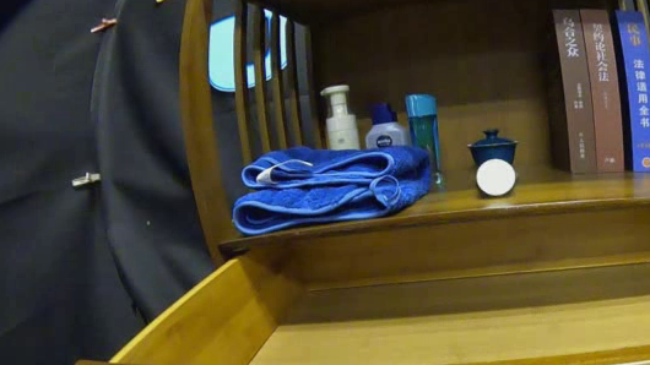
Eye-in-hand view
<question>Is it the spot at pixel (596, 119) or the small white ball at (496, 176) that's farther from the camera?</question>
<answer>That would be the spot at pixel (596, 119).</answer>
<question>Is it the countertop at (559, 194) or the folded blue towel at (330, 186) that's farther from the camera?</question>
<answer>That would be the folded blue towel.</answer>
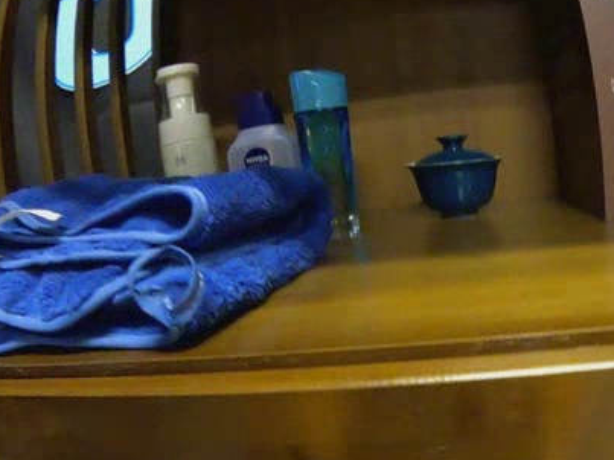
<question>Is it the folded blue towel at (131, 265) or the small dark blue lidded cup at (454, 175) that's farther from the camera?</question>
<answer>That would be the small dark blue lidded cup.</answer>
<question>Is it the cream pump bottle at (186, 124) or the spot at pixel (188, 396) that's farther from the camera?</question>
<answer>That would be the cream pump bottle at (186, 124).</answer>
